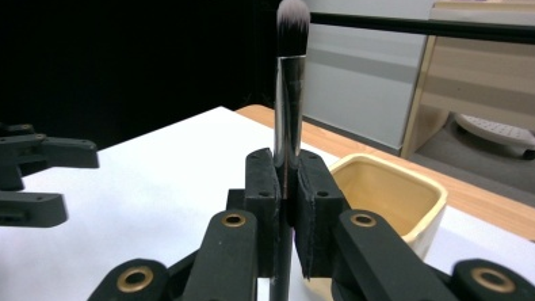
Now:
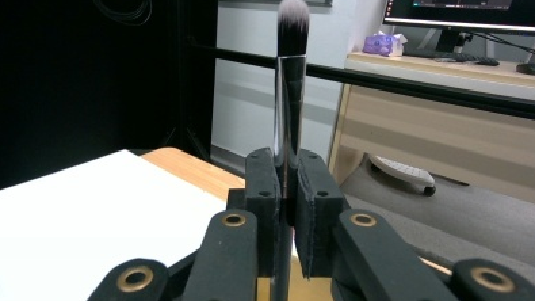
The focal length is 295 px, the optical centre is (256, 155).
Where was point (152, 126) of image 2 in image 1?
[230, 93]
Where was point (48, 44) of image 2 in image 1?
[144, 22]
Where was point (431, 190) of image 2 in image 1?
[533, 154]
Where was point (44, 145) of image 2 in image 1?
[144, 112]
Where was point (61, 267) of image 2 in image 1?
[194, 187]
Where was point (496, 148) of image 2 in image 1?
out of view
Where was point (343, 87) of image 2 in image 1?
[426, 40]
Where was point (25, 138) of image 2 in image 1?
[131, 107]
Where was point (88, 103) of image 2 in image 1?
[177, 74]
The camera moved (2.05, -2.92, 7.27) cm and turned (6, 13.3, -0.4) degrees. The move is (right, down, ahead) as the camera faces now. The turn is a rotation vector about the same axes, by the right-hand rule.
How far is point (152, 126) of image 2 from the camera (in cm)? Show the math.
Match in image 1: (230, 93)
Lens distortion: small
With the camera's turn undone = (230, 93) rotated by (-6, -13.3, 0.4) degrees = (160, 122)
Parallax in x = 160 - 152 = 8 px, too small to triangulate
Estimated depth ~ 158.9 cm
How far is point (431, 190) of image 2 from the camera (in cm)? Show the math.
Match in image 1: (533, 154)
Lens distortion: small
With the camera's turn undone = (533, 154) rotated by (-6, -13.3, 0.4) degrees = (426, 184)
Parallax in y = 184 - 190 = -6 px, too small to triangulate
Estimated depth ~ 164.6 cm
